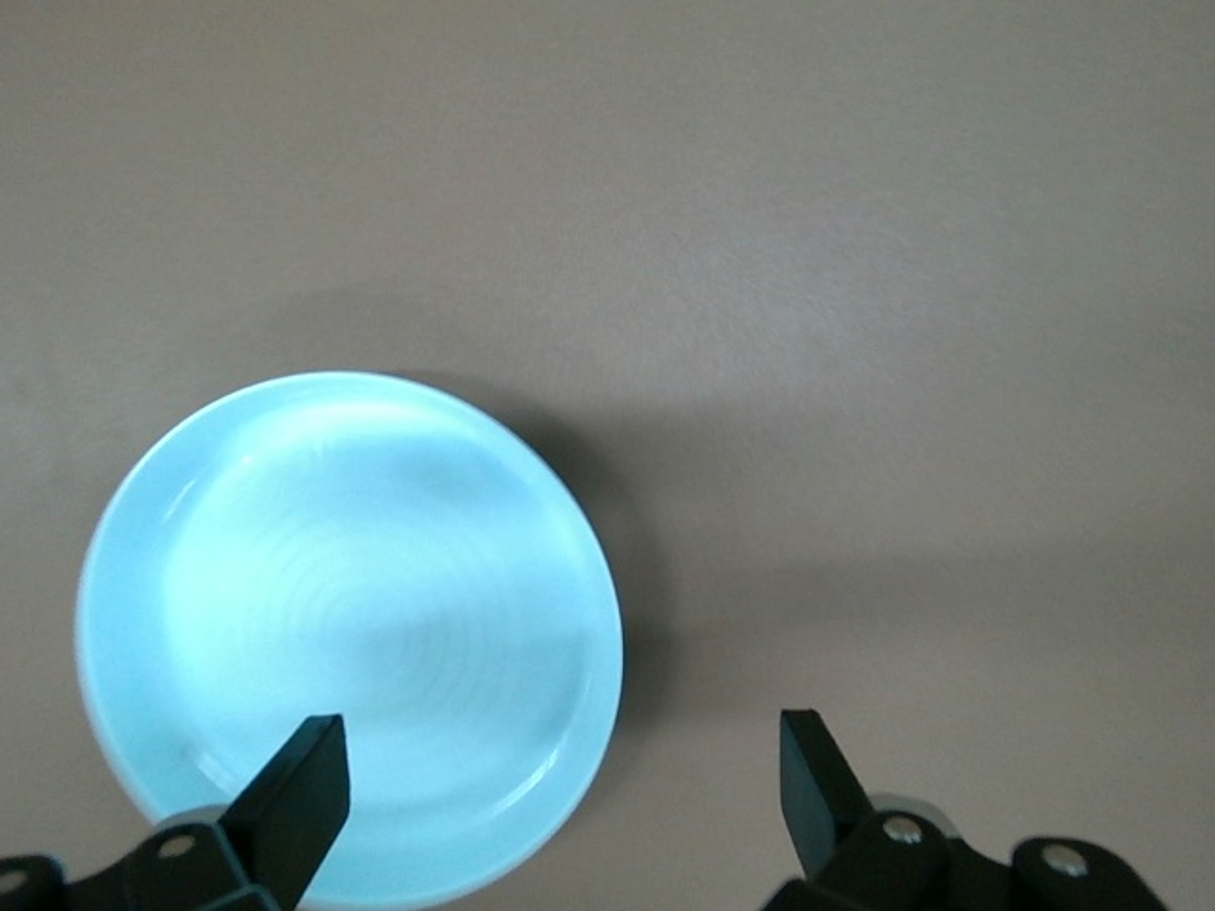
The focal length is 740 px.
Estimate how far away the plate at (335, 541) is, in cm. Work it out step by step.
Physical size ≈ 19.0 cm
Edge pixels: (111, 504), (599, 766)
Size in pixels = √((599 − 111)² + (766 − 504)²) = 554 px
Distance from the camera = focal length × physical size ÷ size in pixels = 740 × 19.0 ÷ 554 = 25.4 cm
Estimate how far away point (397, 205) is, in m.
0.244
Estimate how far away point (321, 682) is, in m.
0.261
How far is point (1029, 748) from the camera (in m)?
0.252
